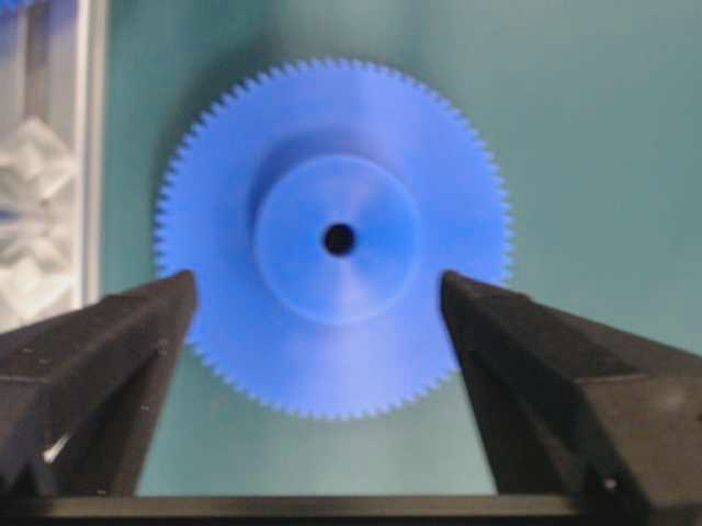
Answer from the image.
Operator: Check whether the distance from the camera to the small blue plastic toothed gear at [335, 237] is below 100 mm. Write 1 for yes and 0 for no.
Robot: 0
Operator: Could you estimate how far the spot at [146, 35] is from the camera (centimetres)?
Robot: 25
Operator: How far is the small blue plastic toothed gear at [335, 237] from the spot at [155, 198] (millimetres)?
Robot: 66
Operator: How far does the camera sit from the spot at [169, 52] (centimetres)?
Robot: 25
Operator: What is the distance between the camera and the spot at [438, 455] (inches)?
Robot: 10
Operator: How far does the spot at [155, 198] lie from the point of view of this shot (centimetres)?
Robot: 25
